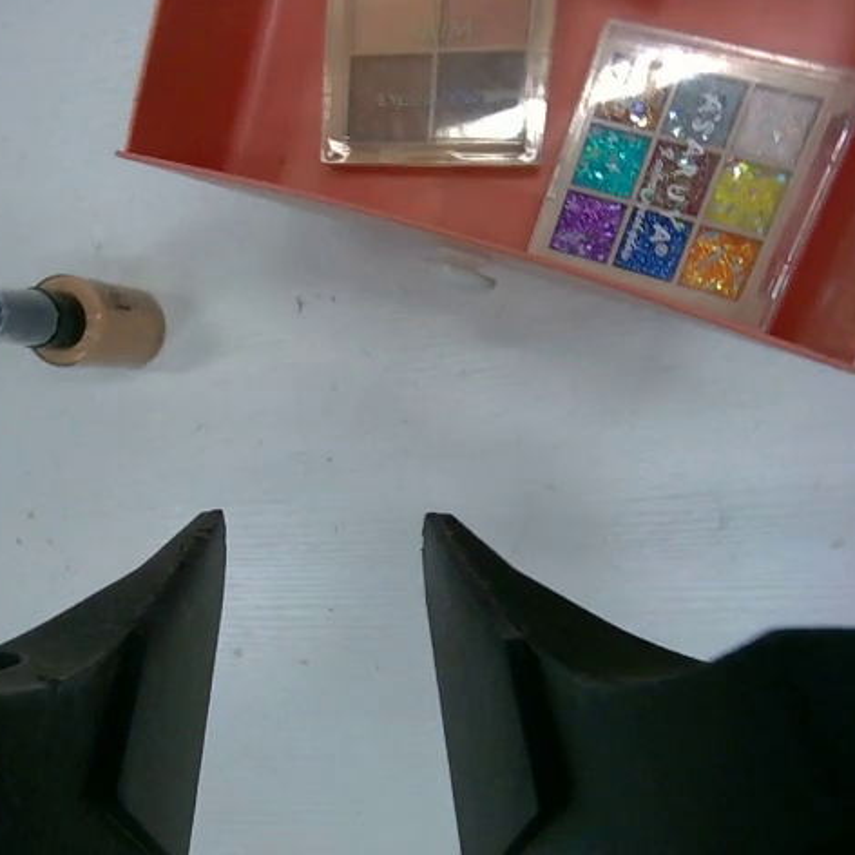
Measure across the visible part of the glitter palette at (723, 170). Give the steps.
True size ≈ 7.2 cm
Endpoints: (575, 118), (820, 204)
Apparent size = √((820 - 575)² + (204 - 118)²) = 260 px
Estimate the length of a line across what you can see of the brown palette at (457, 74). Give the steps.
True size ≈ 6.7 cm
Endpoints: (326, 72), (545, 76)
Apparent size = √((545 - 326)² + (76 - 72)²) = 219 px
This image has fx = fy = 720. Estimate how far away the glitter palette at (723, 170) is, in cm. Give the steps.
Distance = focal length · true size / apparent size = 720 · 7.2 / 260 = 19.9 cm
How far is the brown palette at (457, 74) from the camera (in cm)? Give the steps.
Distance = focal length · true size / apparent size = 720 · 6.7 / 219 = 22.0 cm
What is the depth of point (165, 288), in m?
0.323
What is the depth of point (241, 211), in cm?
31.1
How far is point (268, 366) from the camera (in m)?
0.312
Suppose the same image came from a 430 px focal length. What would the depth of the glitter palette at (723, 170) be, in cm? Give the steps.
Distance = focal length · true size / apparent size = 430 · 7.2 / 260 = 11.9 cm
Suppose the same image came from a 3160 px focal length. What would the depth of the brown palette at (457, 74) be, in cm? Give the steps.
Distance = focal length · true size / apparent size = 3160 · 6.7 / 219 = 96.7 cm
